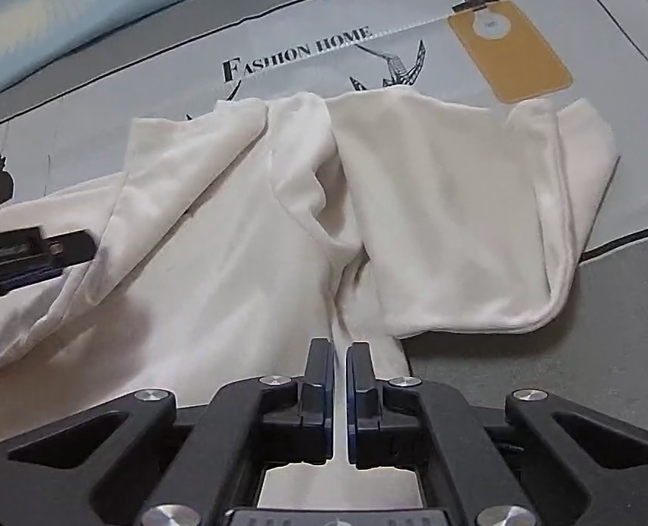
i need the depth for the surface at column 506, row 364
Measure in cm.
About 27.2 centimeters

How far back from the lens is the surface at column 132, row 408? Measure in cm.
About 8.6 centimeters

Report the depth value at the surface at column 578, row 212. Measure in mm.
About 305 millimeters

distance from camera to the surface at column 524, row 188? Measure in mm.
About 289 millimeters

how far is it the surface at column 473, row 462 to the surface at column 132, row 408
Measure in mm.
About 53 millimeters

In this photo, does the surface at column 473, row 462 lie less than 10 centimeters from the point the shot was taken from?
Yes

